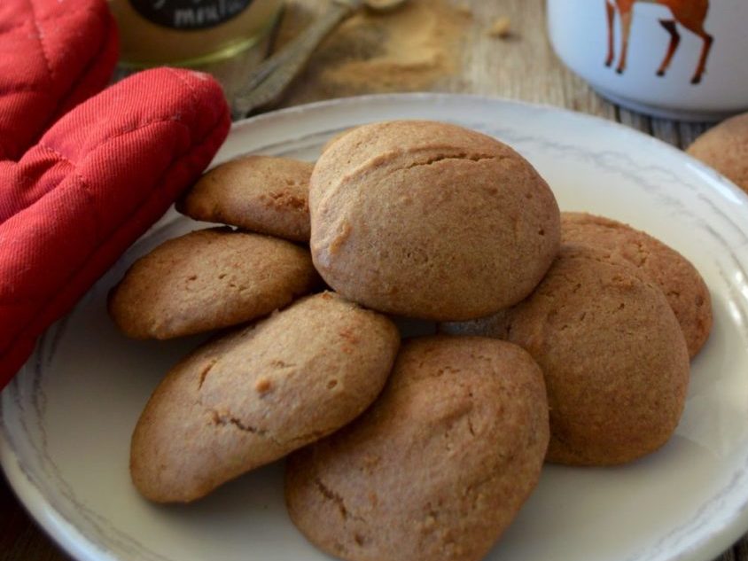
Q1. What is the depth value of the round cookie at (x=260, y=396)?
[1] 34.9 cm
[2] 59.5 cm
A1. 1

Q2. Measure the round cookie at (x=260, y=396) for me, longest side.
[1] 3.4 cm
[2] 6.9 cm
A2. 2

